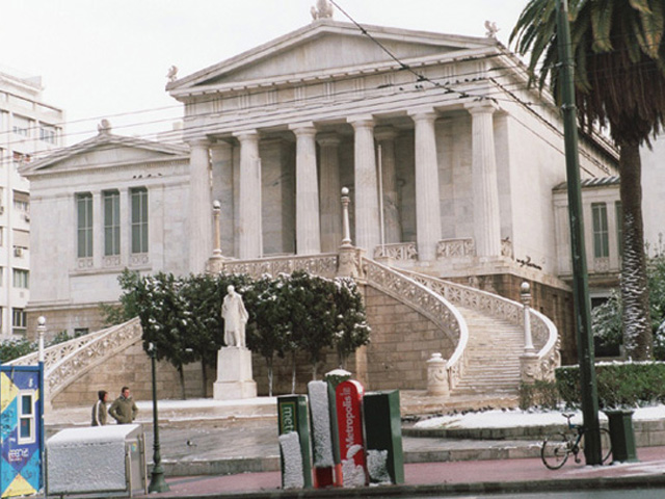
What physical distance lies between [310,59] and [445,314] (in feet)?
60.0

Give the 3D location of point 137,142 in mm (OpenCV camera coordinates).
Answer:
(-10789, -5898, 62469)

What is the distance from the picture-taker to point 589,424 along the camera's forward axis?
16.6 m

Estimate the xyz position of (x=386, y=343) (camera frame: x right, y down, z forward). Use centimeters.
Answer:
(196, 345, 4138)

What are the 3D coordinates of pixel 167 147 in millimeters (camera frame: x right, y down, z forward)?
(-9153, -5688, 62688)

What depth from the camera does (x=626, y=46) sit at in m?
29.4

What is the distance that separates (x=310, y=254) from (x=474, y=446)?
2746 cm

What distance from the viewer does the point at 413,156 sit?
56031 mm

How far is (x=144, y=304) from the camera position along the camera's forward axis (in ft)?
131

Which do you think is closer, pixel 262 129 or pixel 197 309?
pixel 197 309

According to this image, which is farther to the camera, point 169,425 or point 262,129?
point 262,129

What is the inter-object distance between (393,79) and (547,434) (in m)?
32.9

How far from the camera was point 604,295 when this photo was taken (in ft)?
180

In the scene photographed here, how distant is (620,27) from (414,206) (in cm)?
2634

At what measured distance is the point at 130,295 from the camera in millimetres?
50000

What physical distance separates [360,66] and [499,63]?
6.24 metres

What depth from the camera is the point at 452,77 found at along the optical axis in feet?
165

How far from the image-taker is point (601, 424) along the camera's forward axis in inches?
763

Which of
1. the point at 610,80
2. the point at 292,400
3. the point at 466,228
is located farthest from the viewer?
the point at 466,228

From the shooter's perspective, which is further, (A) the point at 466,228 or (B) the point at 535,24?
(A) the point at 466,228

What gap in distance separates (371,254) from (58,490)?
34.9 meters

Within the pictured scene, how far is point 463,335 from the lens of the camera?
119ft

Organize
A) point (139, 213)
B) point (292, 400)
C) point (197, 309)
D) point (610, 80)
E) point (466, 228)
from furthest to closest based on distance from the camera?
point (139, 213) > point (466, 228) > point (197, 309) > point (610, 80) > point (292, 400)
